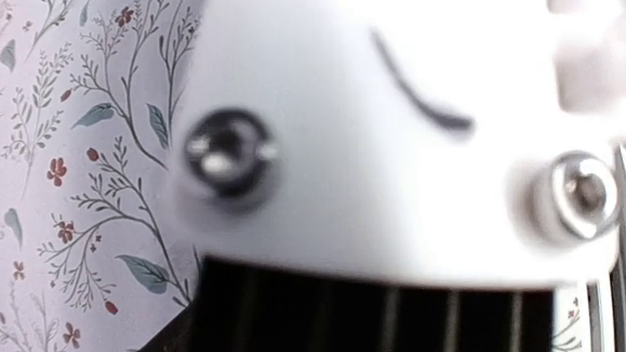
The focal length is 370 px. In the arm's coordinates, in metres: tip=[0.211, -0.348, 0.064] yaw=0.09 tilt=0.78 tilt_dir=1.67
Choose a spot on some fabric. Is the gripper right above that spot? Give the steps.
Fabric: at (100, 21)
Where the gripper would land: (345, 289)
Offset right in the picture ≈ -0.161 m
Offset up in the picture ≈ 0.149 m
Picture right, in the arm's axes = (cos(yaw), sin(yaw)) = (cos(0.09), sin(0.09)) = (0.996, 0.090)
Picture up, in the arm's axes = (-sin(yaw), cos(yaw)) = (-0.090, 0.996)
Move = offset right * picture right + offset up * picture up = -0.161 * (0.996, 0.090) + 0.149 * (-0.090, 0.996) = (-0.174, 0.134) m
Target = tip + move = (0.211, -0.348) + (-0.174, 0.134) = (0.037, -0.214) m
Distance to move = sqrt((-0.174)^2 + 0.134^2) = 0.220 m
Lined up (within 0.02 m)? 0.220 >= 0.02, so no
